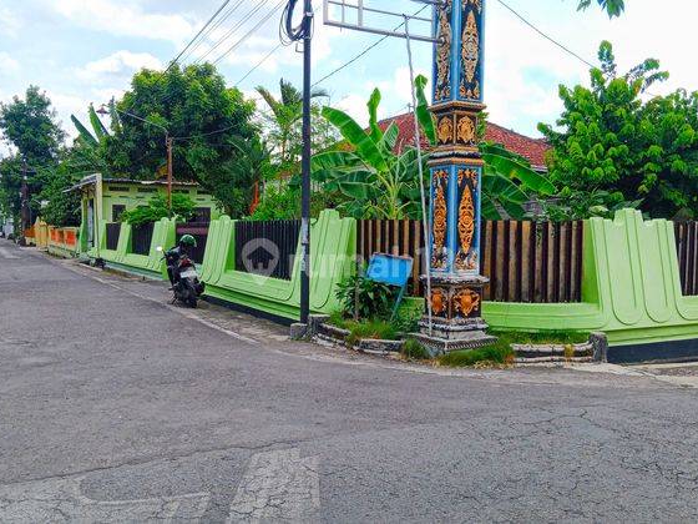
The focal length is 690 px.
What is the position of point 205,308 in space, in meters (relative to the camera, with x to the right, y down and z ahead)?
(-2.90, 0.94, 13.92)

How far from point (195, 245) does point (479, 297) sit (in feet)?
29.5

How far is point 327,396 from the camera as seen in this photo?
21.2ft

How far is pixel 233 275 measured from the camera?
1385cm

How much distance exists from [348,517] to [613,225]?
6.41m

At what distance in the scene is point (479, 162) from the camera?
8576 millimetres

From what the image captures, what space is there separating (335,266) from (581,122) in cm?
875

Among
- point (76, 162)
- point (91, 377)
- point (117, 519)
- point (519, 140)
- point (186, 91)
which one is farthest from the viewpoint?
point (76, 162)

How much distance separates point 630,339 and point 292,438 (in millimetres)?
5565

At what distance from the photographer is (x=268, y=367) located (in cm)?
791

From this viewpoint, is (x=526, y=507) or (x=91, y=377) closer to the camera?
(x=526, y=507)

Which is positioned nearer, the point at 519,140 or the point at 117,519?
the point at 117,519

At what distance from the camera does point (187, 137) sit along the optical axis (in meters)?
30.7

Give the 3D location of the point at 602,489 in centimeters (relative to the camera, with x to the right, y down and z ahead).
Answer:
(152, 137, 410)

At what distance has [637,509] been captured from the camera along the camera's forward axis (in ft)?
12.6

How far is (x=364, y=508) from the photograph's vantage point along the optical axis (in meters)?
3.83

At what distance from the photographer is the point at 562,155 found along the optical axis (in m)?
16.9

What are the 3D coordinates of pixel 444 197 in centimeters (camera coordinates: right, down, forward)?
(119, -80, 856)

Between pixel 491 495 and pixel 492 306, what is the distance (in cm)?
498

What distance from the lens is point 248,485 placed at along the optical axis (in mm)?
4151

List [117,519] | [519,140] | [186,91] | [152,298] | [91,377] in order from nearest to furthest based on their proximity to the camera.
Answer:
[117,519] < [91,377] < [152,298] < [519,140] < [186,91]

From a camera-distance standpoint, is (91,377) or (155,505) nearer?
(155,505)

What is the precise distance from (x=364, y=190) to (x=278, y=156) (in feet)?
51.2
